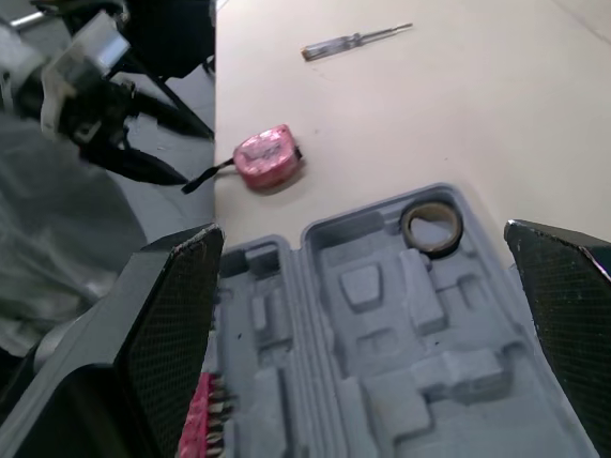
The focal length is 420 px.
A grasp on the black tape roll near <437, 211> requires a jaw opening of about 4.2 centimeters.
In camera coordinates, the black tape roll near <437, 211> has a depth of 30.5 centimeters.
